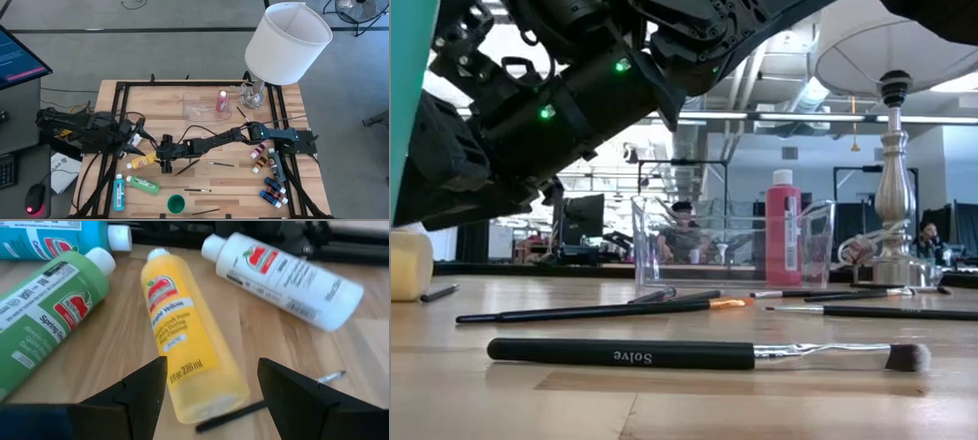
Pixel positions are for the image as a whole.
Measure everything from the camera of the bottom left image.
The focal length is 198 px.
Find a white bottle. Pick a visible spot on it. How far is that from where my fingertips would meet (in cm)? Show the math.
Where the fingertips would meet: at (213, 365), depth ≈ 10.9 cm
White bottle: at (283, 279), depth ≈ 18.7 cm
Forward = object depth - fingertip depth = 18.7 - 10.9 = 7.8 cm
Right of the fingertips ≈ 7.4 cm
Down from the fingertips ≈ -6.8 cm
Total distance = √(forward² + right² + down²) = √(7.8² + 7.4² + (-6.8)²) = 12.7 cm
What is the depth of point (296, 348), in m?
0.187
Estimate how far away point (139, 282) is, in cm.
22.4
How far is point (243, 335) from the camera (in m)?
0.192
